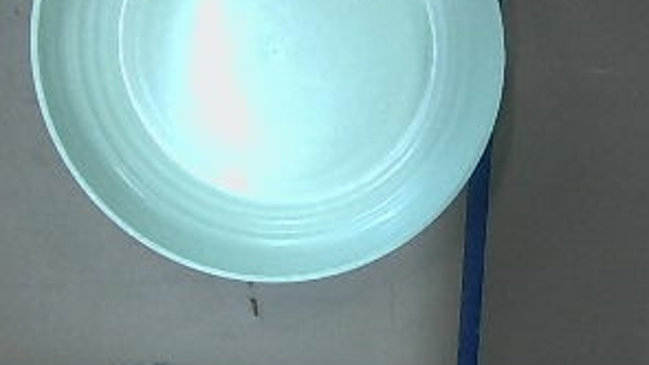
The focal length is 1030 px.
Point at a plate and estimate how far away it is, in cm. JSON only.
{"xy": [267, 38], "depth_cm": 45.0}
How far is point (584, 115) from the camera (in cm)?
46.3
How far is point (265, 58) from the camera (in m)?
0.453
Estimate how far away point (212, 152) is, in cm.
46.3
